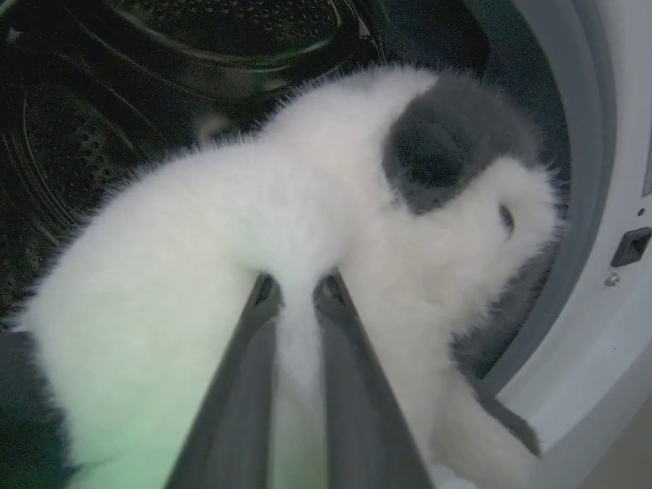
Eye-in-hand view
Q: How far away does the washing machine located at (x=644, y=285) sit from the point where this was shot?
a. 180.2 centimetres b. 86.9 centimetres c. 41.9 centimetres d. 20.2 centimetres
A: d
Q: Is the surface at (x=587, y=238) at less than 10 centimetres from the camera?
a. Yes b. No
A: b
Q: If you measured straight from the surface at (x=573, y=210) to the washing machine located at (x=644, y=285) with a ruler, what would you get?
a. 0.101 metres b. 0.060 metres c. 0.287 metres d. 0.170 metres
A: a
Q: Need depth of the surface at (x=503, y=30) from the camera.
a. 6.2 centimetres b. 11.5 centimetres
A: b
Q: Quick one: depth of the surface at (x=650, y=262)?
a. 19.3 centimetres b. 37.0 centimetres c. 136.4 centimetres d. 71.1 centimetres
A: a
